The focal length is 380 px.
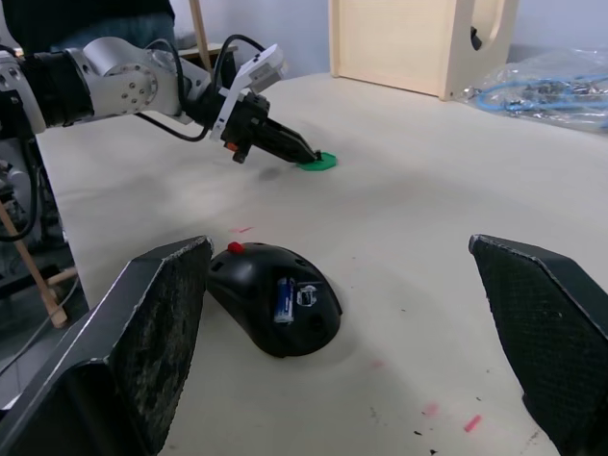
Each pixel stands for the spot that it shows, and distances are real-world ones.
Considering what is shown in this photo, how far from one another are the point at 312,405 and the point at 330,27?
0.779m

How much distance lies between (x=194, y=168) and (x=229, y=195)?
9.0cm

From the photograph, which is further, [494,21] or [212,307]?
[494,21]

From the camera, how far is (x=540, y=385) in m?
0.074

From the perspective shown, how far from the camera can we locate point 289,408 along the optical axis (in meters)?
0.188

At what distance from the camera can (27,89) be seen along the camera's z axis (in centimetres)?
29.3

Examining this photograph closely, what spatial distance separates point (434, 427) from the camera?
17.5 cm

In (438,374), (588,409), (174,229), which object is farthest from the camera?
(174,229)

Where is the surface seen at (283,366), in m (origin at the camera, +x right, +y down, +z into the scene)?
(-0.012, 0.077, 0.210)

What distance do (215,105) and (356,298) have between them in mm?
254

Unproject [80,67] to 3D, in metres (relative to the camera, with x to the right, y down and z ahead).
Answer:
(-0.193, -0.138, 0.319)

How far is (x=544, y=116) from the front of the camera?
0.531m

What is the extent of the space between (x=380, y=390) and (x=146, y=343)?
15.8cm

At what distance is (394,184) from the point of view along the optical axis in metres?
0.388

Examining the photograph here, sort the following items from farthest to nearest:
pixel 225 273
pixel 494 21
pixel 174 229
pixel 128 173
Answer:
pixel 494 21, pixel 128 173, pixel 174 229, pixel 225 273

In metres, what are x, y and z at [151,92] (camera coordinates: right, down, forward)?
(-0.151, -0.133, 0.367)

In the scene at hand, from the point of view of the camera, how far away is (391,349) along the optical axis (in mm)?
215

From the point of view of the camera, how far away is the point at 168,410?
0.238 feet

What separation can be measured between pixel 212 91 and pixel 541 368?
0.381 m

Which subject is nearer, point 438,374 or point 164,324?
point 164,324

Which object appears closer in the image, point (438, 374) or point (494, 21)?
point (438, 374)

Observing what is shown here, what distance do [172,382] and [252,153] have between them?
0.426 m

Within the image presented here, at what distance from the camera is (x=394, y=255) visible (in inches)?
11.22
